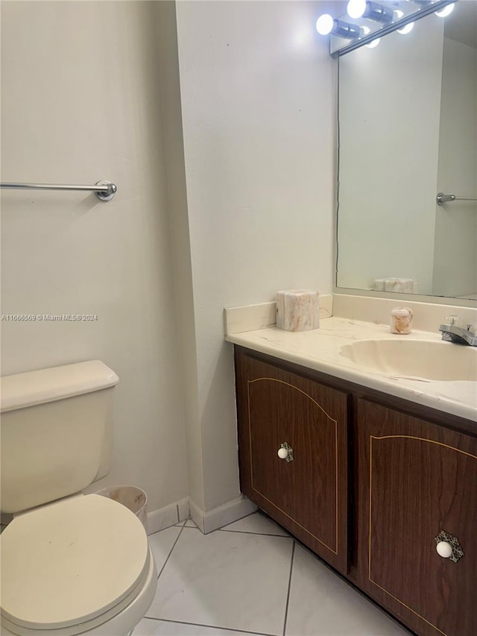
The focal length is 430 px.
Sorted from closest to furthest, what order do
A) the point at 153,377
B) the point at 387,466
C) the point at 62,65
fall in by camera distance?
the point at 387,466 → the point at 62,65 → the point at 153,377

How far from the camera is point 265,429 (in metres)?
1.49

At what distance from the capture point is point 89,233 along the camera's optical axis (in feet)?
4.48

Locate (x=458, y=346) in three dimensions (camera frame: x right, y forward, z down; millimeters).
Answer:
(653, 1276, 84)

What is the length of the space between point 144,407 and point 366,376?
0.85 m

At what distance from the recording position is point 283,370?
1358 millimetres

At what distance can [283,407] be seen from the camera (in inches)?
54.4

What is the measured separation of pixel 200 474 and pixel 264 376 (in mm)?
475

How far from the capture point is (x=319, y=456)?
1.27 metres

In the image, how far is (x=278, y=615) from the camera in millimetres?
1260

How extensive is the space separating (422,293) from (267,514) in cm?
100

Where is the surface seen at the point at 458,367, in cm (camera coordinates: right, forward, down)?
(65, 127, 15)

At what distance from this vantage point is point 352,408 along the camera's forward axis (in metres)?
1.13

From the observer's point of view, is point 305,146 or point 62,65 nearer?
point 62,65

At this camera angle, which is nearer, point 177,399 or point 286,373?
point 286,373

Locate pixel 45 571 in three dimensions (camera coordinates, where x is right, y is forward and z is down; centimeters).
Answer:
(-41, 91, 54)

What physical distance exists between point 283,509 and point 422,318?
813 mm

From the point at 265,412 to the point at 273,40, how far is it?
1.30 meters

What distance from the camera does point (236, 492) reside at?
169cm

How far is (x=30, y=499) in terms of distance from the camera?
117cm

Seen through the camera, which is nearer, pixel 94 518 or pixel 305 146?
pixel 94 518

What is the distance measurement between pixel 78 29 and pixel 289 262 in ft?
3.31

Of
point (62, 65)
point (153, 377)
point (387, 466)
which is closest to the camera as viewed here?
point (387, 466)
